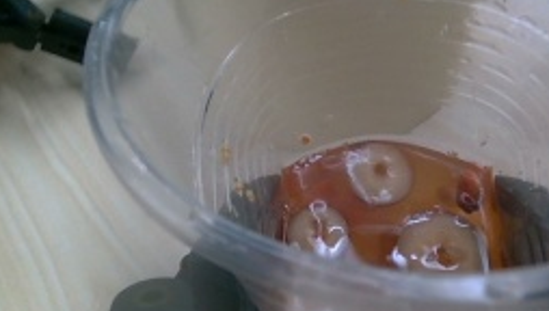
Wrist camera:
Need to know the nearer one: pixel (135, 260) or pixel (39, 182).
pixel (135, 260)
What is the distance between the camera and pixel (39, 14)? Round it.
approximately 25 centimetres
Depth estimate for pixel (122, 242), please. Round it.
approximately 20 centimetres
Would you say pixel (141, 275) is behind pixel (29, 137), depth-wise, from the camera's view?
nope
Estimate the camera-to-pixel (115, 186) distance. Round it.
approximately 22 centimetres
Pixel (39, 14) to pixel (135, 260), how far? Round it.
approximately 13 centimetres
